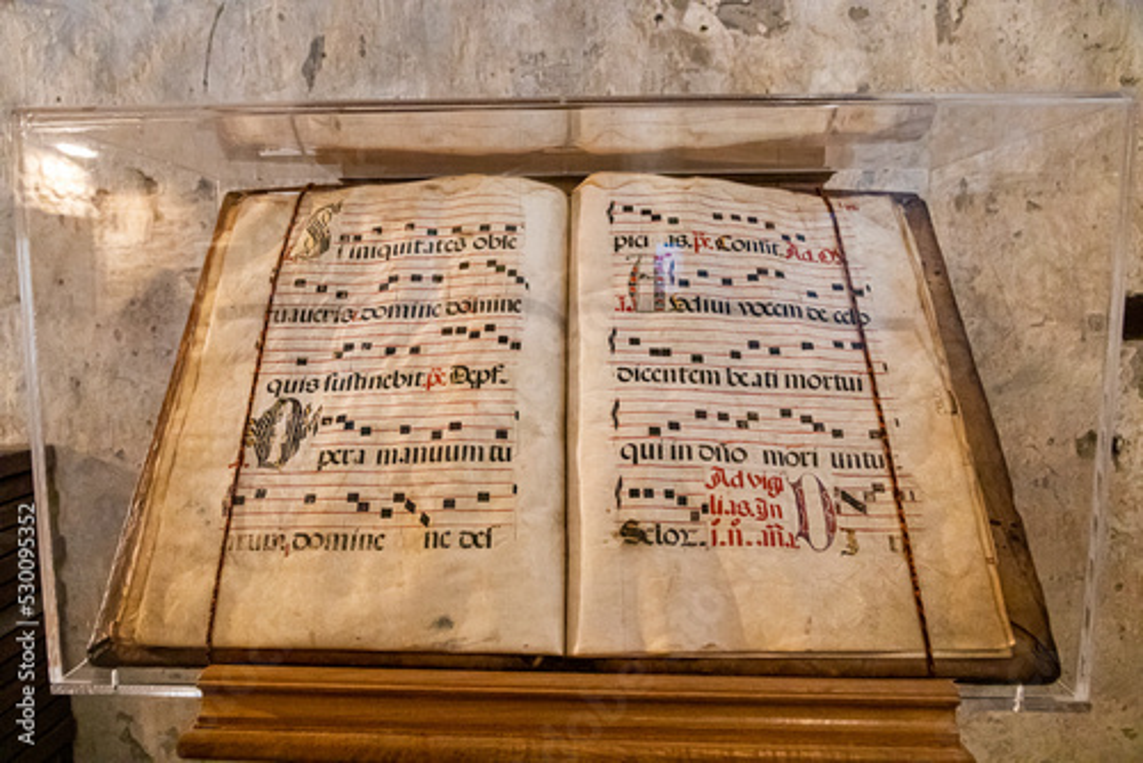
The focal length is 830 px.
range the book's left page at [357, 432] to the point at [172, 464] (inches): 6.7
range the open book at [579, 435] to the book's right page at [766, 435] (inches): 6.4
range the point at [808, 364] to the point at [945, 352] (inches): 5.3
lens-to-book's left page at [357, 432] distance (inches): 28.9
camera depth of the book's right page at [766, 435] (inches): 28.7
